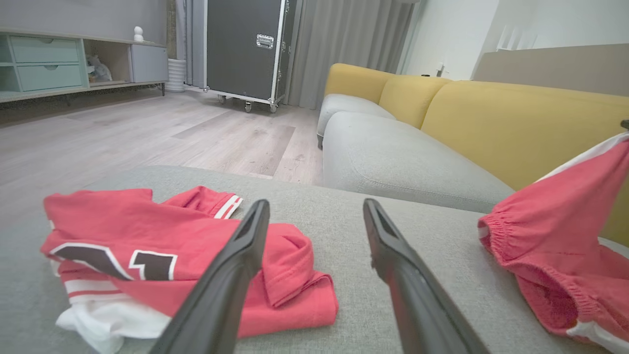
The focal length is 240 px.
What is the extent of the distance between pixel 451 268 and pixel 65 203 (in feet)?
1.219

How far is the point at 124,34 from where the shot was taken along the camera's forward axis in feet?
7.177

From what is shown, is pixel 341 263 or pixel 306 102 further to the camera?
pixel 306 102

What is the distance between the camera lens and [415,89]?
5.771 feet

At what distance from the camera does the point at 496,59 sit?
144.4 cm

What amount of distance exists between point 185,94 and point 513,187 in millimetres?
3116

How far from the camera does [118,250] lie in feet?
0.541

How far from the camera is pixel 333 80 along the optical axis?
2.645 metres

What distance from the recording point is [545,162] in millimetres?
706

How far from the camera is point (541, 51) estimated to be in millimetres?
1126

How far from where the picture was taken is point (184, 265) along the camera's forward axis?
17.6 centimetres

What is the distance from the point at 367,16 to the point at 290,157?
2628 mm

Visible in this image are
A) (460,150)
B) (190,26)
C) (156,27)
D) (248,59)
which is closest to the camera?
(460,150)

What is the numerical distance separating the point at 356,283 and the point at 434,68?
2.543 m

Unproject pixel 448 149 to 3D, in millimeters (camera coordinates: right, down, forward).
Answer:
(572, -164, 1020)

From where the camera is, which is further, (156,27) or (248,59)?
(156,27)

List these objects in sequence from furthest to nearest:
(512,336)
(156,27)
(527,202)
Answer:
(156,27) > (527,202) > (512,336)

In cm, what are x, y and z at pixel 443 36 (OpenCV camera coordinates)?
(116.2, -137.0, 212.4)

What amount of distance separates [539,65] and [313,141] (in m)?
1.449

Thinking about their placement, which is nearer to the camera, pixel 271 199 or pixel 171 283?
pixel 171 283

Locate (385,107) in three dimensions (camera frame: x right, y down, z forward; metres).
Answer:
(0.693, -0.787, 2.355)

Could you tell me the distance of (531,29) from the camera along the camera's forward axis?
148.2cm

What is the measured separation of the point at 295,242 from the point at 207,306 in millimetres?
161
